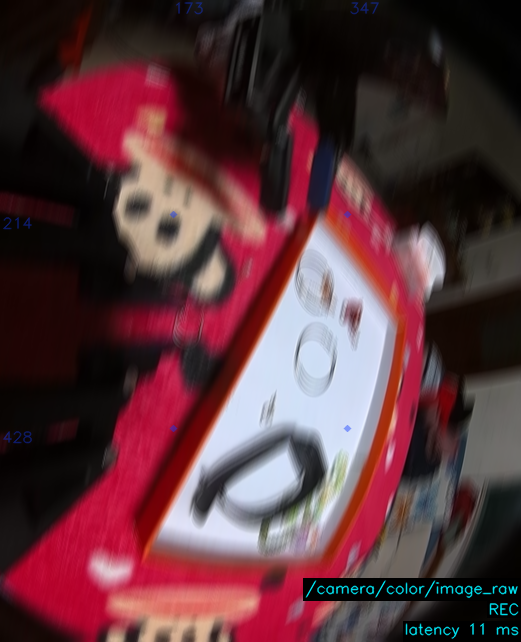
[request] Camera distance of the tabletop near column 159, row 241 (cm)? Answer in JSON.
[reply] {"value_cm": 14.4}
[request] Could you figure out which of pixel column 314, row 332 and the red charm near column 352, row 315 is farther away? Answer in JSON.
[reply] {"value": "red charm near column 352, row 315"}
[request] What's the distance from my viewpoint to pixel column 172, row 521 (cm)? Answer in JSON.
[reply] {"value_cm": 11.3}
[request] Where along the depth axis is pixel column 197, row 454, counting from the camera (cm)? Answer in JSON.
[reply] {"value_cm": 10.5}
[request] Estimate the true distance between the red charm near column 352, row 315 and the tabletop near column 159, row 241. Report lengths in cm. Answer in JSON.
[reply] {"value_cm": 20.1}
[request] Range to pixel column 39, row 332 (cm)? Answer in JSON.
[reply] {"value_cm": 9.5}
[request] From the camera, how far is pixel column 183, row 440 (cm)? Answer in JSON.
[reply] {"value_cm": 12.6}
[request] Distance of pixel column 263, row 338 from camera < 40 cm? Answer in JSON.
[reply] {"value": true}
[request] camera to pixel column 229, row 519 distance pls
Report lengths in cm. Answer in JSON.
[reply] {"value_cm": 13.3}
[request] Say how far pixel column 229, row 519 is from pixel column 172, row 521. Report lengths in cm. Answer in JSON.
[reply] {"value_cm": 4.3}
